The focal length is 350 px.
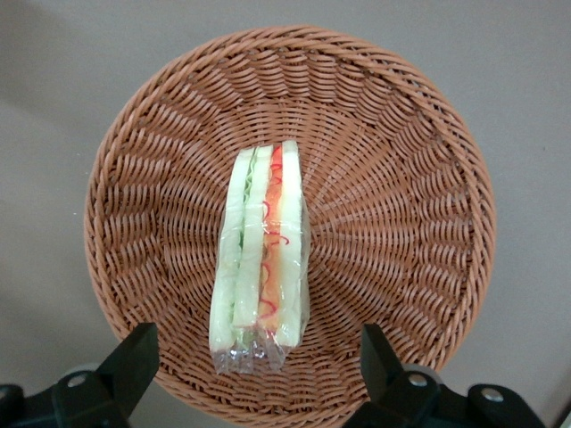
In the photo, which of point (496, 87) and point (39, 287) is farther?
point (39, 287)

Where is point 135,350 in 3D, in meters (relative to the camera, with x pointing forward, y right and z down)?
(0.126, -0.056, 0.048)

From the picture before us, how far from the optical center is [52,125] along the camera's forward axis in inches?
11.81

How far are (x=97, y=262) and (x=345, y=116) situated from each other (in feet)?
0.719

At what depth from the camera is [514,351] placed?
0.301m

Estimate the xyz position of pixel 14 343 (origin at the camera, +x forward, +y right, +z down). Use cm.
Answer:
(32.8, -26.0, 11.9)

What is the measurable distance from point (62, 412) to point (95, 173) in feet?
0.642

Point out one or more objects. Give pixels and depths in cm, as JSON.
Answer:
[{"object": "sandwich", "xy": [260, 254], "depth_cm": 20.1}]

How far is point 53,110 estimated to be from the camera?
0.979 feet

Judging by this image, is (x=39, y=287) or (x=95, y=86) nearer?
(x=95, y=86)

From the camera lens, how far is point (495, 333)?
300 millimetres

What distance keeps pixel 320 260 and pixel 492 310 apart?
157mm

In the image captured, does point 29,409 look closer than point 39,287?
Yes

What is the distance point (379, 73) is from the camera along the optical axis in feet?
0.731

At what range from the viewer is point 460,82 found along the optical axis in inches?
10.89

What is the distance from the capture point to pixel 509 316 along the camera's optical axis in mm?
298

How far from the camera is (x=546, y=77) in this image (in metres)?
0.273

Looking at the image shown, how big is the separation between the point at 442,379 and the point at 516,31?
29.6 cm
